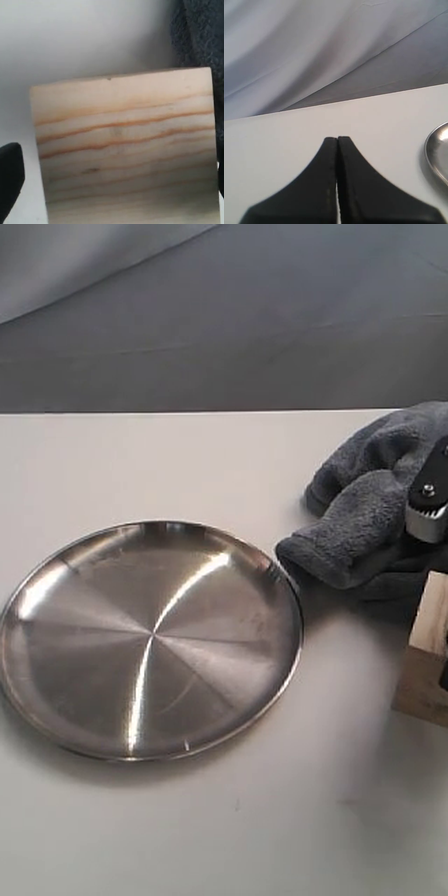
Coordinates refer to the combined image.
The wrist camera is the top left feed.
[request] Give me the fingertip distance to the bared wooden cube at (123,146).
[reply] About 23mm
